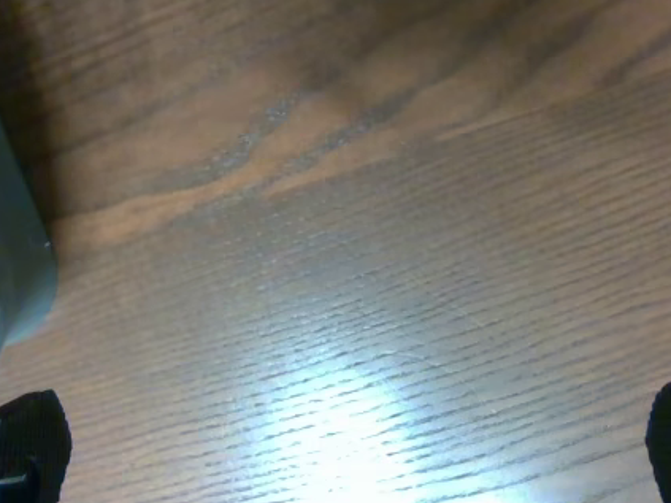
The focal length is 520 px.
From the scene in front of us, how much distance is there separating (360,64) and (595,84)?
92 millimetres

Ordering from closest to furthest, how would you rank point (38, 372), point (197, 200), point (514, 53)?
point (514, 53)
point (197, 200)
point (38, 372)

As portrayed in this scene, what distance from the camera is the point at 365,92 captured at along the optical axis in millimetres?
208

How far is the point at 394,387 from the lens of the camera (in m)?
0.222

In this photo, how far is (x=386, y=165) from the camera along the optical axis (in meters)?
0.210

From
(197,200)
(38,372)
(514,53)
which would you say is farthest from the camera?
(38,372)

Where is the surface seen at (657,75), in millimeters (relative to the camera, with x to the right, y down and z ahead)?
(123, -67, 185)

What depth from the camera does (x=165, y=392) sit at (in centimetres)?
24.4

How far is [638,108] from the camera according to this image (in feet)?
0.617

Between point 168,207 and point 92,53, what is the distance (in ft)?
0.245

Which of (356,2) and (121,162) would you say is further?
(121,162)

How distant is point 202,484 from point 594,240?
20.6 centimetres

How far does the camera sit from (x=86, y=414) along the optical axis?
0.254m

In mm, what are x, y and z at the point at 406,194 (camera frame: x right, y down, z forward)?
(30, -24, 210)

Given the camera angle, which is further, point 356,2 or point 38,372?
point 38,372

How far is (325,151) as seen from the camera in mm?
214

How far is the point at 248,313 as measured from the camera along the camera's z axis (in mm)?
231

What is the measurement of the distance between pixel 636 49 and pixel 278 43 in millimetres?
141

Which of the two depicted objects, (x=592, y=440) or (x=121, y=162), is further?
(x=121, y=162)

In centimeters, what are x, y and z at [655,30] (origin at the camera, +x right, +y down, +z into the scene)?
(12.1, -8.3, 18.3)

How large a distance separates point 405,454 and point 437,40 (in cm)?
17.5

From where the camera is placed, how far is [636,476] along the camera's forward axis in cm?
20.7

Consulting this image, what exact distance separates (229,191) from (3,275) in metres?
0.091
